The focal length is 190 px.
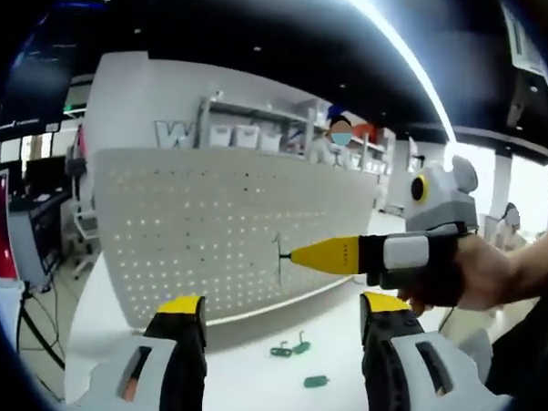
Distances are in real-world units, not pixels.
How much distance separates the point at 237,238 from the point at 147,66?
3.02 meters

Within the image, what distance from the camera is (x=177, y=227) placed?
0.30 m

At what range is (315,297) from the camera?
0.52 m

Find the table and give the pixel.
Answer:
[259, 384]

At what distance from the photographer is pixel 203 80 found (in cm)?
229.3

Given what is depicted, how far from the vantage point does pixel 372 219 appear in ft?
5.13

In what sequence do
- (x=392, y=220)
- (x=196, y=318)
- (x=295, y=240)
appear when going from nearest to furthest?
(x=196, y=318) → (x=295, y=240) → (x=392, y=220)

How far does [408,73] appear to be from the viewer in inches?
77.46

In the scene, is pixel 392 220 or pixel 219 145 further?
pixel 219 145

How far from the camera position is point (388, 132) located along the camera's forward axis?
425.2cm

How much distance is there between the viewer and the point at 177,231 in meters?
0.30

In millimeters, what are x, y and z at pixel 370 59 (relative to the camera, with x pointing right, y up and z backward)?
(1385, 2147, -1978)

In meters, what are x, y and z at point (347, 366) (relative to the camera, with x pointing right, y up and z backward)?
(0.145, -0.329, -0.271)

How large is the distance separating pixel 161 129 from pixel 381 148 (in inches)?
175.46

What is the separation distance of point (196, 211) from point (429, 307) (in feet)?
1.14

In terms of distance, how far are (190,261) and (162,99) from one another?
2.75 meters

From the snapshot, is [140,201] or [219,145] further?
[219,145]

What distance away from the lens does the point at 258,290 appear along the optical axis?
0.42 meters
